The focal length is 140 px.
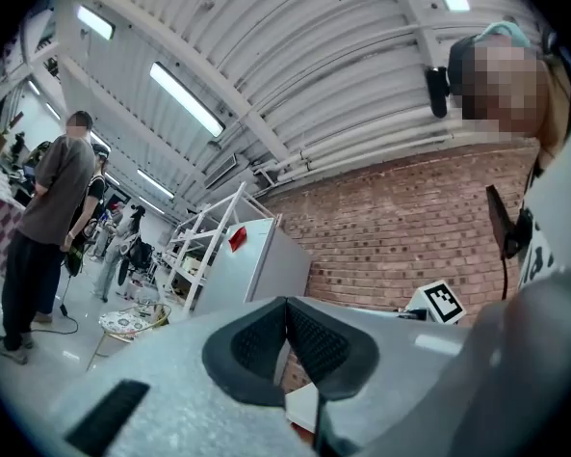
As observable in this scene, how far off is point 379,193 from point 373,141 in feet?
1.694

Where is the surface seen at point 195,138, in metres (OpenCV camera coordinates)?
(-1.503, -1.508, 1.975)

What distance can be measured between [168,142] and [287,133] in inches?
92.66

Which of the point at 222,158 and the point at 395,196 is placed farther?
the point at 222,158

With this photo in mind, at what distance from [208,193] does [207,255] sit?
2.900 meters

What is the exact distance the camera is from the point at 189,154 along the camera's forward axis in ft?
7.676

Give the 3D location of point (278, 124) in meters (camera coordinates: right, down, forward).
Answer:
(-0.084, -1.313, 1.609)

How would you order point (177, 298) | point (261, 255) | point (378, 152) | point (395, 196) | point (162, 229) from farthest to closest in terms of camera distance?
point (162, 229)
point (177, 298)
point (378, 152)
point (395, 196)
point (261, 255)

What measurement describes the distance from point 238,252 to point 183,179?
11.229ft

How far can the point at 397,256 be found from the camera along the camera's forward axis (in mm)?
844

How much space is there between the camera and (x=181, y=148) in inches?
87.88

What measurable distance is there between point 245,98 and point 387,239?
2055 mm

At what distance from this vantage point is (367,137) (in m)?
1.184

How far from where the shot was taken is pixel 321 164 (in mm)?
1522

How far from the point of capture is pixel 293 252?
99.4 centimetres

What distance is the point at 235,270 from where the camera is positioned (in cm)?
80.1

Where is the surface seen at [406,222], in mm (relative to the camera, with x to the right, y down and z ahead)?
(904, -42, 904)

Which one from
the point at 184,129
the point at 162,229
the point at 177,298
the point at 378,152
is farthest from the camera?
the point at 162,229

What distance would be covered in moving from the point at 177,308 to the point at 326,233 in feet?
5.640

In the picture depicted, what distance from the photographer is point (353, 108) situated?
1.208 metres

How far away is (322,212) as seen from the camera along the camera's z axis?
148.4 cm

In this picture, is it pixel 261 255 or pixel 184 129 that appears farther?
pixel 184 129
